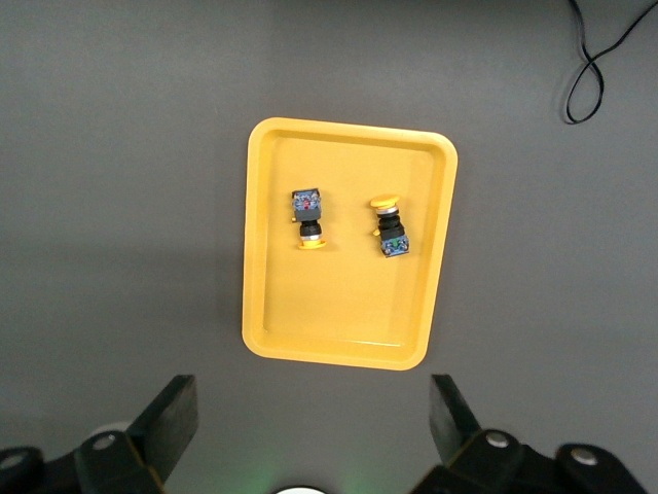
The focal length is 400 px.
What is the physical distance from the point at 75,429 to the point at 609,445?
0.86 metres

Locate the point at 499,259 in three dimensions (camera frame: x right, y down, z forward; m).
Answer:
(0.233, 0.016, 0.552)

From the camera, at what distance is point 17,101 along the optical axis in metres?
0.53

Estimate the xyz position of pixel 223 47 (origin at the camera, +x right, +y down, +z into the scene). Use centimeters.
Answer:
(-13.7, -25.4, 49.9)

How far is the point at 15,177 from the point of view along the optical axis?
553mm

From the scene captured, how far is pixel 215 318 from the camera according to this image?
23.40 inches

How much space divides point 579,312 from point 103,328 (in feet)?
2.33

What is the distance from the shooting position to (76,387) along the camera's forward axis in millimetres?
635

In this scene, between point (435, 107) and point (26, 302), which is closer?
point (435, 107)

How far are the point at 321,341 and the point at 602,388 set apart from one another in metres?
0.43

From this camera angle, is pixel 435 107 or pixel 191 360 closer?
pixel 435 107

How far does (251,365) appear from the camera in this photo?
612 millimetres

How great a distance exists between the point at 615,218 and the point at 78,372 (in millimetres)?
826

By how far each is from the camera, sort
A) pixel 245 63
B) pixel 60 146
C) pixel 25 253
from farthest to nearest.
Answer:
pixel 25 253 → pixel 60 146 → pixel 245 63

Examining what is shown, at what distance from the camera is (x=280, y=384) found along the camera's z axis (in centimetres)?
61.8

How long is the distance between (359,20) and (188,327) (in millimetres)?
486

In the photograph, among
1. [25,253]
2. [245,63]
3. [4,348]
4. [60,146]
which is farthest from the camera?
[4,348]

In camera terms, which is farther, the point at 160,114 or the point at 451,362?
the point at 451,362

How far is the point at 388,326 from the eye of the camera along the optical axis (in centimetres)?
58.4

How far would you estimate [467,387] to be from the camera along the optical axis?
605 mm

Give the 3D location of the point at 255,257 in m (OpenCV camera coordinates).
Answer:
(-0.104, 0.013, 0.543)

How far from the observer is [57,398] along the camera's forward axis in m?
0.64

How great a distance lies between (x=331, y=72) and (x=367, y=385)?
450 millimetres
